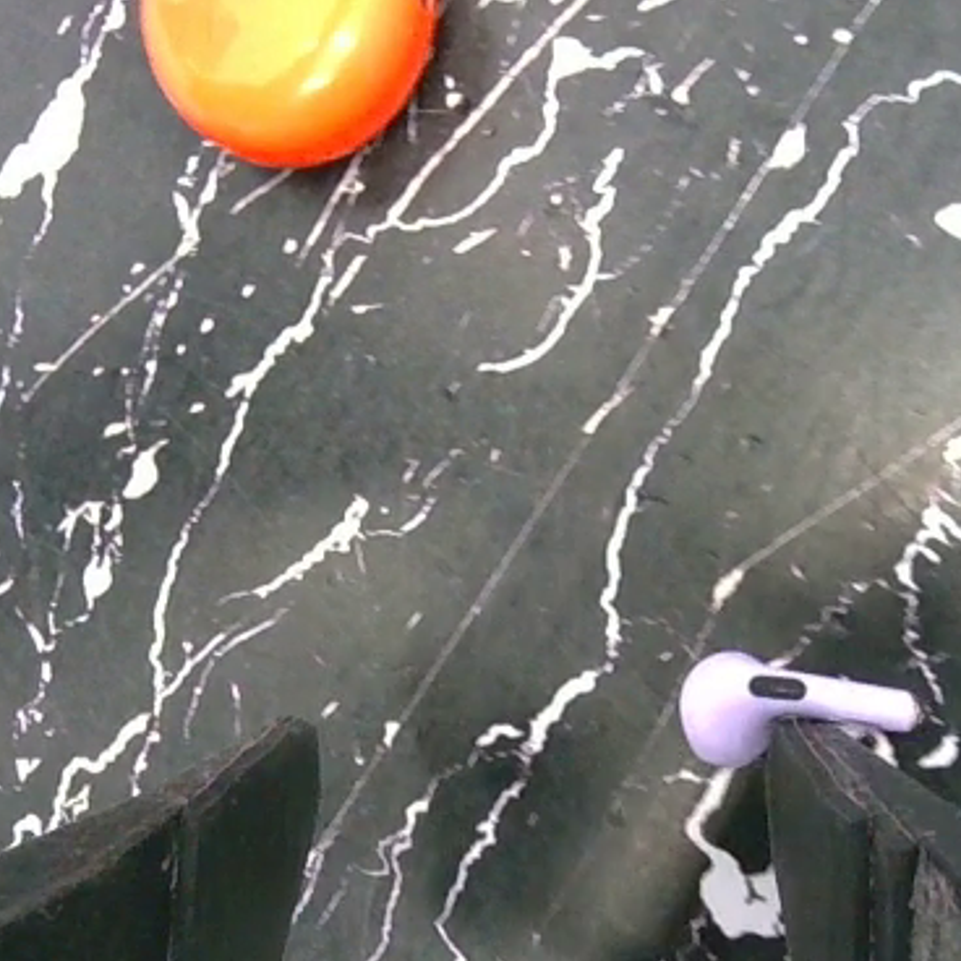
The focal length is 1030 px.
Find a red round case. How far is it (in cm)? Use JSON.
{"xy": [285, 63], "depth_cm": 15.6}
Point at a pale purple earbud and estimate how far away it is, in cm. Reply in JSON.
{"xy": [766, 703], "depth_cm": 14.7}
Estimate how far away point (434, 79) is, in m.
0.169
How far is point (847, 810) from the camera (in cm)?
10.6
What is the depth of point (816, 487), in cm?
15.1
